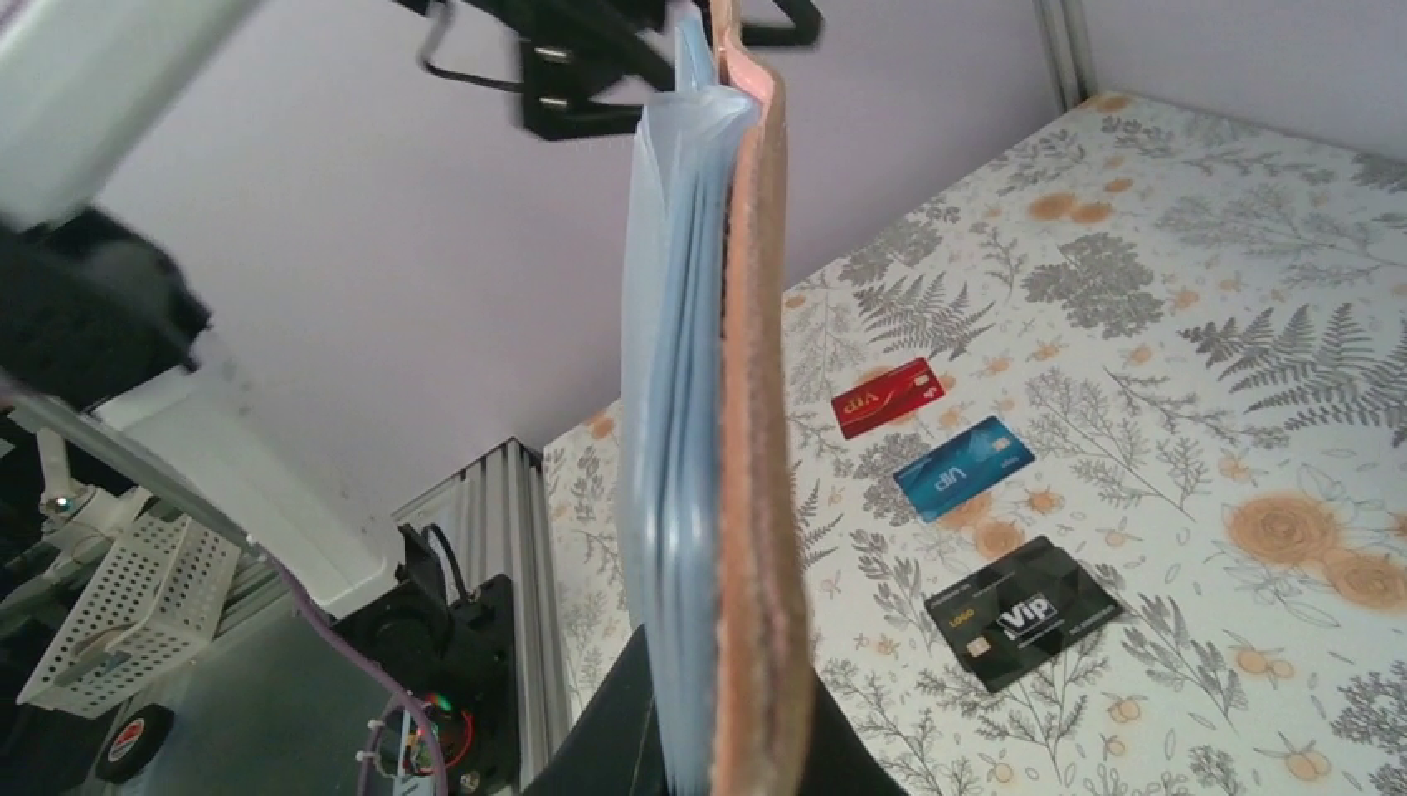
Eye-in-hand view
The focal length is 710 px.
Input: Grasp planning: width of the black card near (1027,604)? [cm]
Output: about 8.7 cm
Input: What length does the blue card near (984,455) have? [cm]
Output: about 8.5 cm
